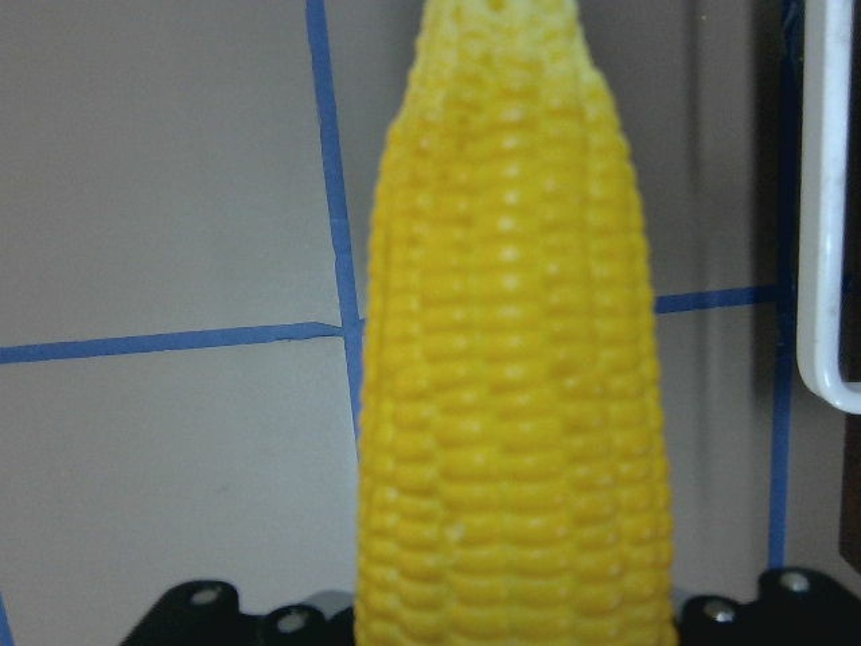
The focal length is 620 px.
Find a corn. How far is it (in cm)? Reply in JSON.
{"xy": [515, 497], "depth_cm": 8.8}
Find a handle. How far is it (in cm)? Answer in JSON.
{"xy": [814, 248], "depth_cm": 22.4}
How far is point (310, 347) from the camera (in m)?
0.362
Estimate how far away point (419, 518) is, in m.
0.092
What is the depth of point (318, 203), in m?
0.346
